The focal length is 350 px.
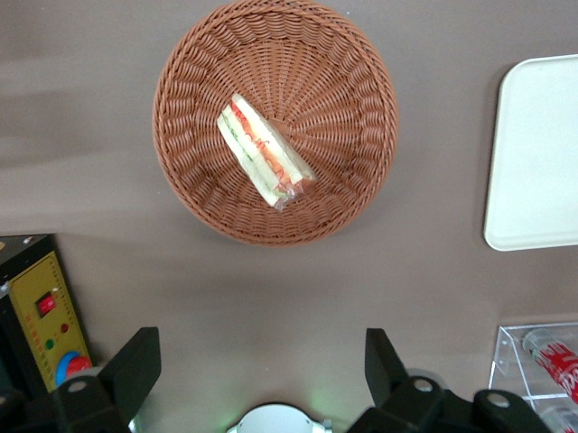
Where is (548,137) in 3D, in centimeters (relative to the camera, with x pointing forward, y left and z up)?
(47.3, -34.9, 11.4)

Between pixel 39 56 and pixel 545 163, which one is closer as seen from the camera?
pixel 39 56

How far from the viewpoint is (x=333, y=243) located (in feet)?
1.733

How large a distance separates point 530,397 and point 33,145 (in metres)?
0.845

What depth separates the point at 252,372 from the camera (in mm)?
619

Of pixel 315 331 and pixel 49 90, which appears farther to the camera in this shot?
pixel 315 331

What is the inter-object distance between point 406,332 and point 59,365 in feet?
1.774

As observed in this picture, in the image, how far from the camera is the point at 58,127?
1.522 ft

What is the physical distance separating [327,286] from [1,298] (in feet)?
1.403

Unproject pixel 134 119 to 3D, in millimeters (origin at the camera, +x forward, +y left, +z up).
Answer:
(461, 208, 135)

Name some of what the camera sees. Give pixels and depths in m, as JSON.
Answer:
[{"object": "basket", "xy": [362, 136], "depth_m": 0.457}, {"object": "pale wedge sandwich", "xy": [265, 153], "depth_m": 0.384}]

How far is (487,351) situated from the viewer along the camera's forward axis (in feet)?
1.988

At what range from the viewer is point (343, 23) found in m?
0.374

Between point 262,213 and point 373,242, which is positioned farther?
point 373,242

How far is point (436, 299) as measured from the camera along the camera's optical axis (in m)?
0.567

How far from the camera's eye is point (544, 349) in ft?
1.806

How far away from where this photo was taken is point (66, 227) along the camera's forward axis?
1.693 ft

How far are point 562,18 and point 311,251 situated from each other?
0.429m
